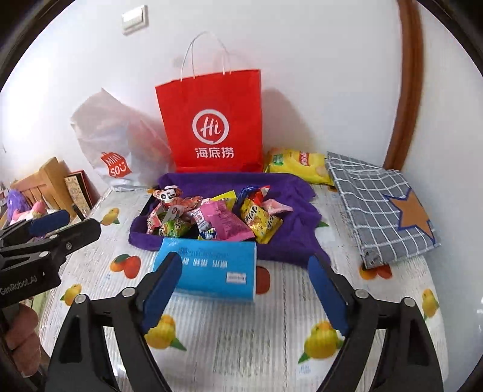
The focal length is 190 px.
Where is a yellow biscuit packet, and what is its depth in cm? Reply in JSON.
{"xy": [262, 223], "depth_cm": 33.2}
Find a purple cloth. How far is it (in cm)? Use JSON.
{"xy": [294, 242], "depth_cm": 29.2}
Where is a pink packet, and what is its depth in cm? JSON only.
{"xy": [230, 228], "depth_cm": 32.2}
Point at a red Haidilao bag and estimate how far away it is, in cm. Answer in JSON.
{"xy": [212, 113], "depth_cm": 35.6}
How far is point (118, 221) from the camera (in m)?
0.397
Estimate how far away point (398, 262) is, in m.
0.269
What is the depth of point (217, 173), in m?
0.452
